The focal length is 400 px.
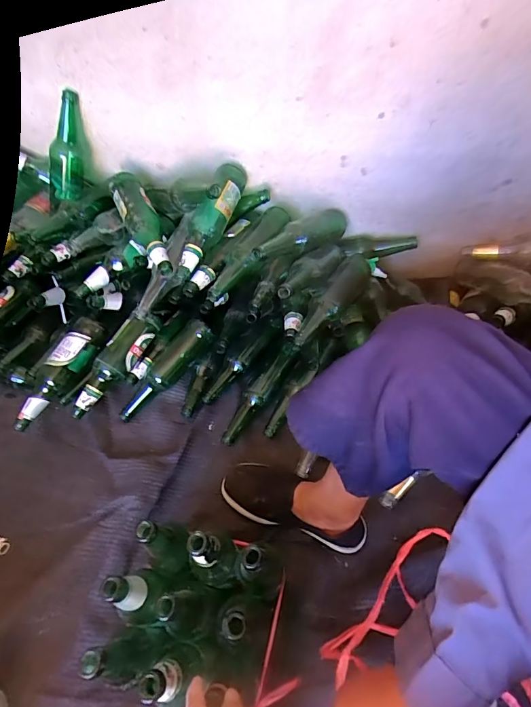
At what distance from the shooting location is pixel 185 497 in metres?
0.760

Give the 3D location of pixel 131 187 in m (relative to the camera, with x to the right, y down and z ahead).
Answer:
(-0.281, -0.348, 0.837)

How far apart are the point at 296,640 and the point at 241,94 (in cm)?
91.9

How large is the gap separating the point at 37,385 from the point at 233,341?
1.431 feet

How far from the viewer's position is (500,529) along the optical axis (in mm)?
323

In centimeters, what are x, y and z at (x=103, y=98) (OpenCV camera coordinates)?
(-31.3, -49.3, 77.2)

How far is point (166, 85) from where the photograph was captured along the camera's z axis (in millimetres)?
733

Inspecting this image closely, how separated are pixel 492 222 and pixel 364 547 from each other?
0.683m

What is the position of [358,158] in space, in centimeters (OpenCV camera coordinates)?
(17.7, -37.2, 76.1)

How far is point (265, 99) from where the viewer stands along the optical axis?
726mm

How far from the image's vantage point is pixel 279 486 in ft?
2.270

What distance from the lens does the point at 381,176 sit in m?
0.782

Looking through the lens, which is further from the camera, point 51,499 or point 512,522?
point 51,499

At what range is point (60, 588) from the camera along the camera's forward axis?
0.649 metres

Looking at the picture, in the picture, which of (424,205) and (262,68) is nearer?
(262,68)

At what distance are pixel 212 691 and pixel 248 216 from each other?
81.2 centimetres

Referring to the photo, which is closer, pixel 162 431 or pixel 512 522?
pixel 512 522

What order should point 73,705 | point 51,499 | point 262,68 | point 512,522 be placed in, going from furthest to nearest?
point 51,499 > point 262,68 > point 73,705 > point 512,522

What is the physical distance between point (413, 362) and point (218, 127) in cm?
65.9

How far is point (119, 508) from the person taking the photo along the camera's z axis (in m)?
0.715

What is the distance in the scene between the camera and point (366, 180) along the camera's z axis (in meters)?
0.792

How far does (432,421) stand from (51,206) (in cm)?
92.5

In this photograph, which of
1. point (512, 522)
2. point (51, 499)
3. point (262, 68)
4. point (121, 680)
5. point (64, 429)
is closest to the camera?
point (512, 522)
